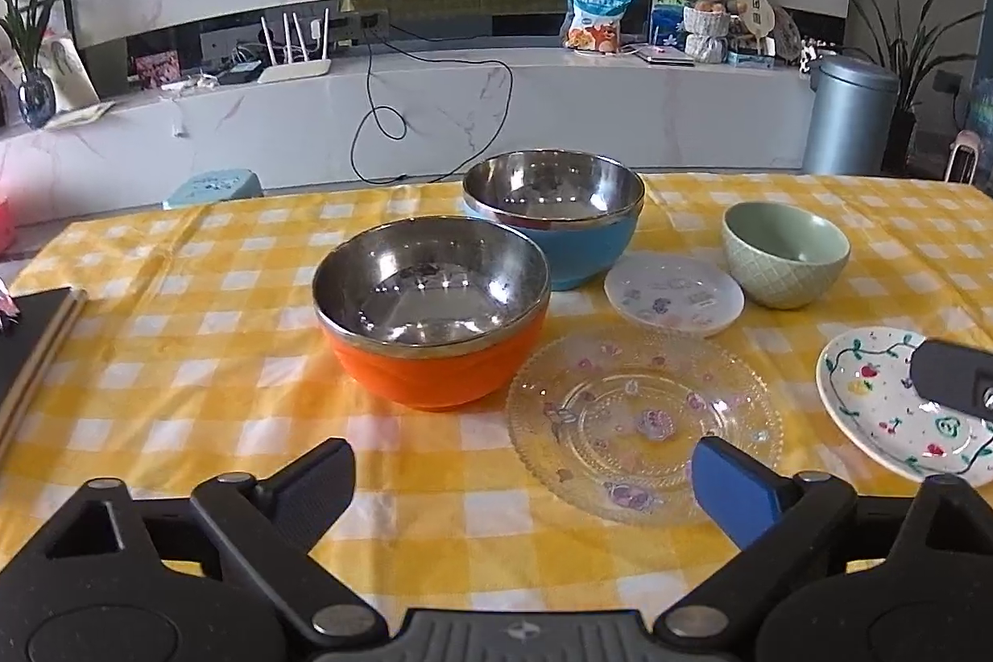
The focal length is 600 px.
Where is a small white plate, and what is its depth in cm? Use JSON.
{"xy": [675, 293], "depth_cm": 42.5}
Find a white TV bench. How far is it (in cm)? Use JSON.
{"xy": [440, 120], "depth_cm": 153.6}
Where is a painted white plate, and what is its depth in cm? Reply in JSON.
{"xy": [895, 406], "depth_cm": 31.9}
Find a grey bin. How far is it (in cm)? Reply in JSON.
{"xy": [850, 116], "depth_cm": 144.6}
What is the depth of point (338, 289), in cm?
32.4
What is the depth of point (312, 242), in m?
0.492
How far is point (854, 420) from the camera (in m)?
0.309
